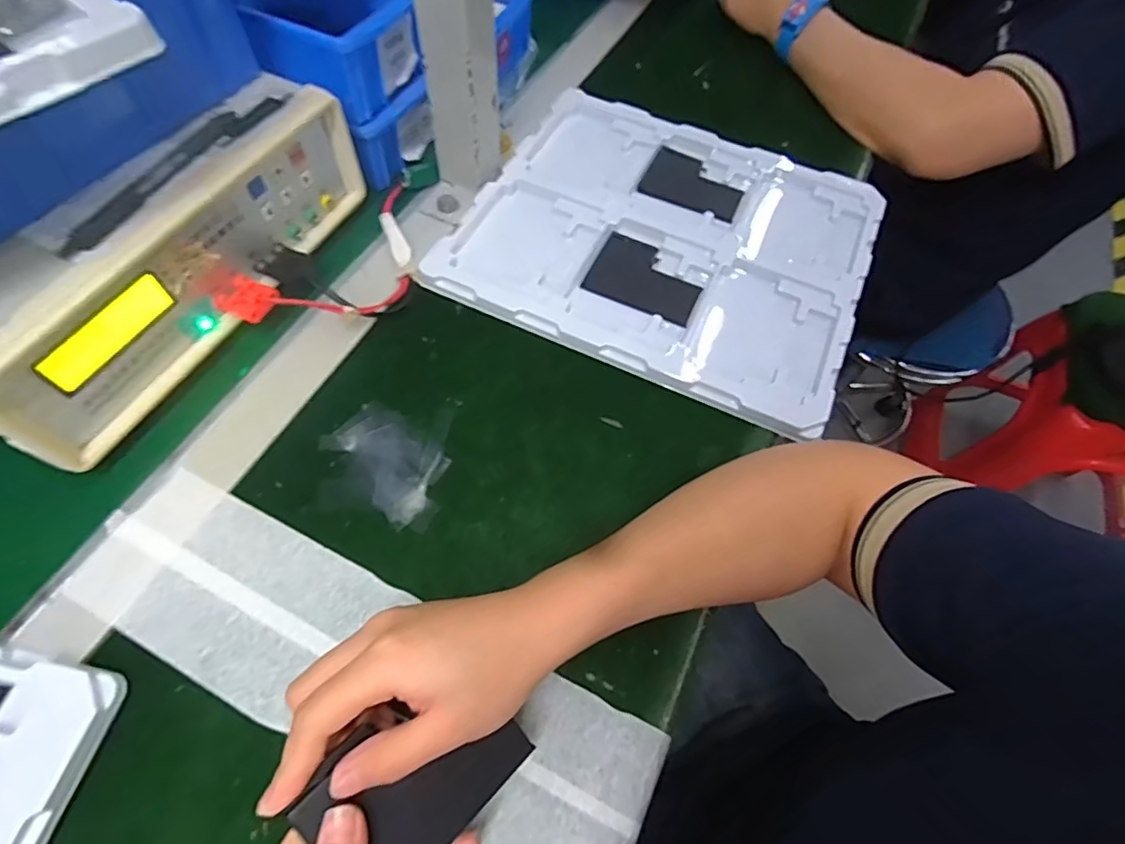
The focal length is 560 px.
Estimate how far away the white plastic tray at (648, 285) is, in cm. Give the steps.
Endpoints: (432, 245), (832, 407)
Real size ≈ 35.8 cm
Size in pixels = sqrt((832 - 432)^2 + (407 - 245)^2) = 432 px
Distance = focal length * real size / size in pixels = 560 * 35.8 / 432 = 46.4 cm
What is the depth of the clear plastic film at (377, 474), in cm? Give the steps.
Endpoints: (319, 441), (437, 482)
Real size ≈ 8.3 cm
Size in pixels = sqrt((437 - 319)^2 + (482 - 441)^2) = 125 px
Distance = focal length * real size / size in pixels = 560 * 8.3 / 125 = 37.2 cm
